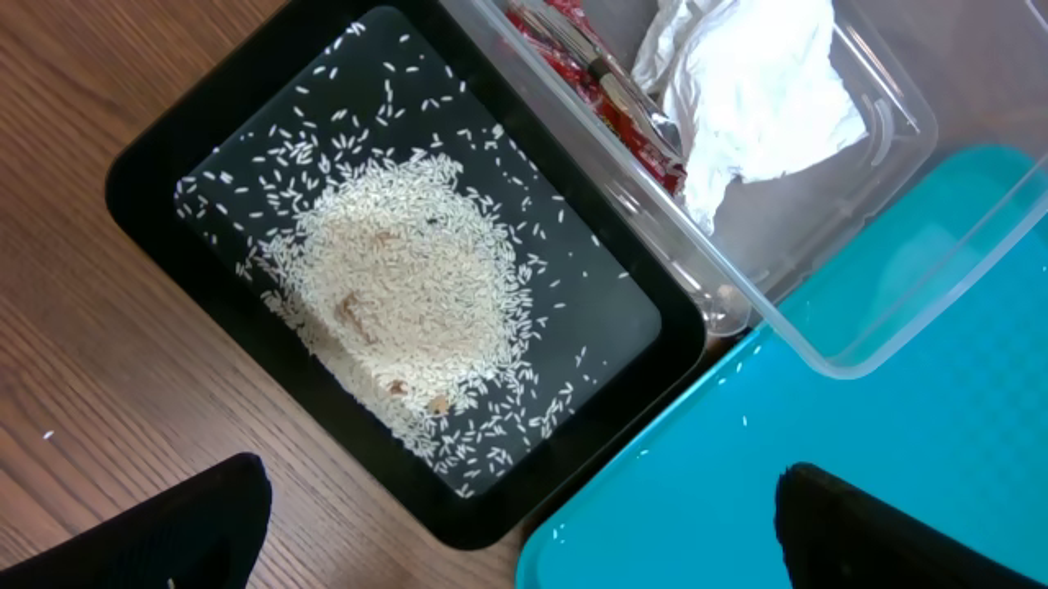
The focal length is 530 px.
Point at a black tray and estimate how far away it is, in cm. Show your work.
Position in the image: (202, 123)
Edge pixels: (229, 58), (590, 462)
Apparent size = sqrt((590 - 229)**2 + (462 - 58)**2) = 542 px
Real size ~ 28.2 cm
Distance from the camera = focal length * real size / apparent size = 530 * 28.2 / 542 = 27.6 cm
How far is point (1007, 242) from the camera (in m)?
0.328
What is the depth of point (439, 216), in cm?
30.3
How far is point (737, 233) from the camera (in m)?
0.315
